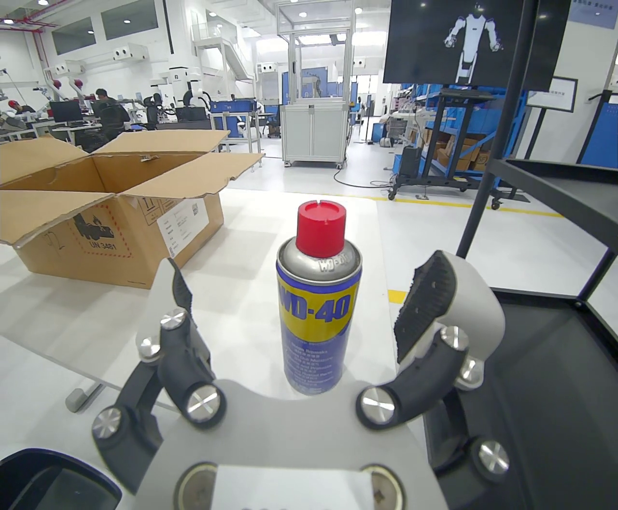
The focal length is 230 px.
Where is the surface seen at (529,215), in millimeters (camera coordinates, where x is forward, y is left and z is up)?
(2052, -2174, 316)

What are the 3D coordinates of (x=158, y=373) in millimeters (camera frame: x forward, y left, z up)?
(73, 47, -41)

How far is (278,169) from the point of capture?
11.633 feet

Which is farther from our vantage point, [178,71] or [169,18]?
[169,18]

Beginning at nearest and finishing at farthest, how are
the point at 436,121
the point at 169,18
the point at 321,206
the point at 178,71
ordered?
the point at 321,206 < the point at 436,121 < the point at 178,71 < the point at 169,18

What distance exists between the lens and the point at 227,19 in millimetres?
4942

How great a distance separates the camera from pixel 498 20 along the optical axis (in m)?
1.596

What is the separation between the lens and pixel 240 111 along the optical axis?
3282 millimetres

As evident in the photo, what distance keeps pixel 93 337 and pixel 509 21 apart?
305.3 centimetres

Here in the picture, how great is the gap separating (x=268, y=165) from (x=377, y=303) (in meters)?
3.776

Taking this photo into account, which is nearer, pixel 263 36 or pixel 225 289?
pixel 225 289

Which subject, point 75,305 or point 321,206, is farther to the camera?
point 75,305

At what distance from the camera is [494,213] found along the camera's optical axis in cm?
209.6

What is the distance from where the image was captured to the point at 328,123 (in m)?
3.197

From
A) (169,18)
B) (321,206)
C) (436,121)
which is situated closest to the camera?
(321,206)

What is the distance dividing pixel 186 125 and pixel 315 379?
15.480 ft

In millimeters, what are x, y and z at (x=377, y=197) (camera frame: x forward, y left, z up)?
(2454, -795, 542)

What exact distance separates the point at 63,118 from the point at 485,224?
20.057ft

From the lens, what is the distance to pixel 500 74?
176.4 centimetres

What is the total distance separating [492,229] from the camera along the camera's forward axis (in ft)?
5.990

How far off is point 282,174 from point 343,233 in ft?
10.842

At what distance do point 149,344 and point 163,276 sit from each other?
29 mm

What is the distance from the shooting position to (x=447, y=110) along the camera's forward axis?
7.989ft
